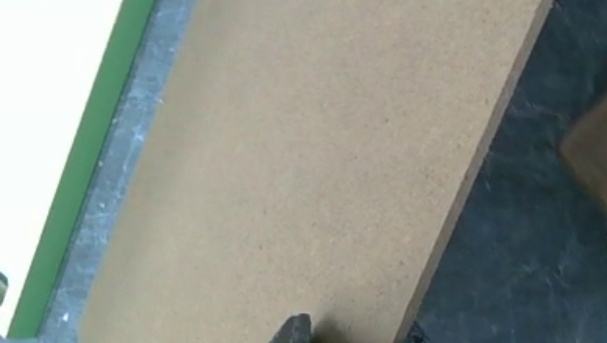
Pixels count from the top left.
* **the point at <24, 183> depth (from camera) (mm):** 466
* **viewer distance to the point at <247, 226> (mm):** 189
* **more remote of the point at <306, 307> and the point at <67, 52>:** point at <67, 52>
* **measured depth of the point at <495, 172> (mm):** 267
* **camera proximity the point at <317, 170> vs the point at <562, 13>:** point at <317, 170>
